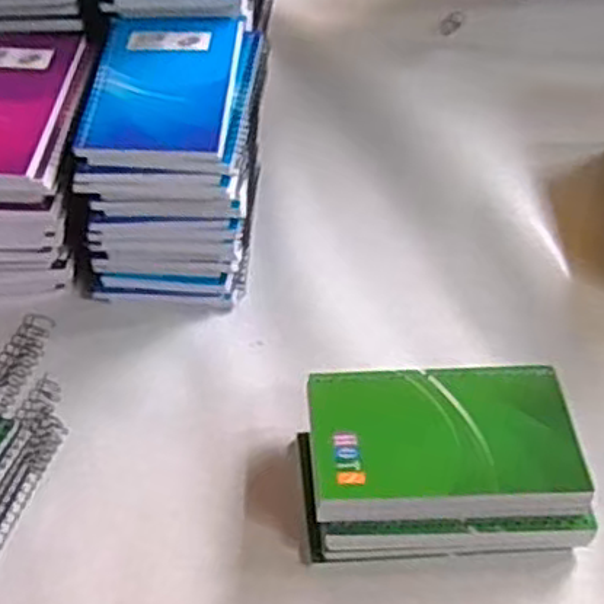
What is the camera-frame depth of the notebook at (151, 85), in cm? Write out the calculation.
Edge pixels: (75, 154), (243, 24)
Physical size across the view ≈ 12.4 cm
Size in the image = √((243 - 75)² + (154 - 24)²) = 212 px
Focal length ≈ 880 px
Distance = focal length · physical size / size in the image = 880 · 12.4 / 212 = 51.5 cm
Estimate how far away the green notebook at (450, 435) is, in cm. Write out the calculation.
Edge pixels: (310, 453), (579, 442)
Physical size across the view ≈ 13.6 cm
Size in the image = √((579 - 310)² + (453 - 442)²) = 269 px
Distance = focal length · physical size / size in the image = 880 · 13.6 / 269 = 44.5 cm
